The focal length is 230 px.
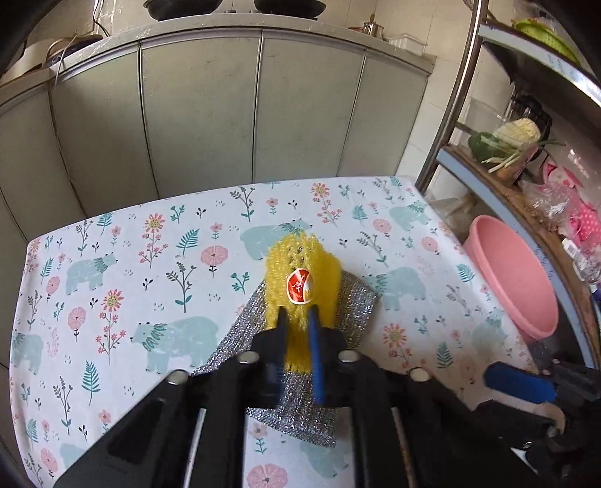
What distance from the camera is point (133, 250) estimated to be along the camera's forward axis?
16.6cm

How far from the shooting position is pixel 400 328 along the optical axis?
0.525 ft

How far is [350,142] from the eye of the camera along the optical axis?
35.45 inches

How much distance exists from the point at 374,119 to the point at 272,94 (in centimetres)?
45.3

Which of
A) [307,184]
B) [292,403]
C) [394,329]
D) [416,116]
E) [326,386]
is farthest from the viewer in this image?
[416,116]

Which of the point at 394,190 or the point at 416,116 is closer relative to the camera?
the point at 394,190

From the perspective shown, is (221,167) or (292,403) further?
(221,167)

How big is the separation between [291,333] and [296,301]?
16 mm

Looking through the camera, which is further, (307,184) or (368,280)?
(307,184)

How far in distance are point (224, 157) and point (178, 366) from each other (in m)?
0.811

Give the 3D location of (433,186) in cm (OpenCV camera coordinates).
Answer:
(63.0, -32.1, 91.8)

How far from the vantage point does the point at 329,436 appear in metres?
0.098

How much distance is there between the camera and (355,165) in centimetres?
101.4

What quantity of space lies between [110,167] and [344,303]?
0.906 metres

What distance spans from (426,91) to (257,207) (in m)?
1.096

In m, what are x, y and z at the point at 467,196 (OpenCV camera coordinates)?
(0.496, -0.172, 0.536)

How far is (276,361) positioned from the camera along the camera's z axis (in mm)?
76

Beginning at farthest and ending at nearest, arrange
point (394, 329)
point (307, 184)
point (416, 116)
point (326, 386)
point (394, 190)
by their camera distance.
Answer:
point (416, 116) > point (394, 190) > point (307, 184) > point (394, 329) > point (326, 386)

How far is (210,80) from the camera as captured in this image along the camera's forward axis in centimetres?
54.0

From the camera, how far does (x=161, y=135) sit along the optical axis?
610 millimetres

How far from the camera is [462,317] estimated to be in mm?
171

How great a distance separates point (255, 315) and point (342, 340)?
0.071 meters

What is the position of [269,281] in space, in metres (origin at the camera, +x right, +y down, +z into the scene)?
(-0.016, 0.015, 0.130)
